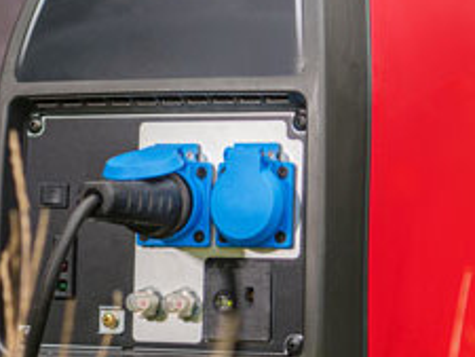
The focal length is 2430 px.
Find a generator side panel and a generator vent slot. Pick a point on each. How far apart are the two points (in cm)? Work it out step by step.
Generator side panel: pixel (203, 98), depth ≈ 143.8 cm
Generator vent slot: pixel (169, 102), depth ≈ 145.0 cm
Difference in the image plane ≈ 2.0 cm
Depth difference = 145.0 − 143.8 = 1.2 cm
Straight-line distance = √(difference in the image plane² + depth difference²) = √(2.0² + 1.2²) = 2.3 cm
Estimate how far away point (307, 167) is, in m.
1.40
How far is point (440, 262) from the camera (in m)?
1.44
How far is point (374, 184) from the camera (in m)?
1.42
